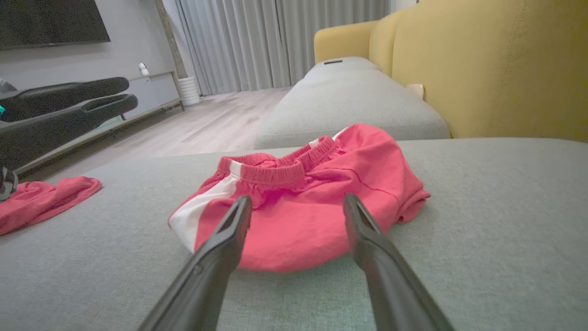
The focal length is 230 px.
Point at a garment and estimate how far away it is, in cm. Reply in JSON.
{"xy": [316, 216], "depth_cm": 18.9}
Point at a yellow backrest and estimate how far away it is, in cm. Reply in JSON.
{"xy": [495, 64], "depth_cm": 45.5}
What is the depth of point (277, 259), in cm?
16.4
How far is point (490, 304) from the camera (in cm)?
14.9
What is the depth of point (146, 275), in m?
0.21
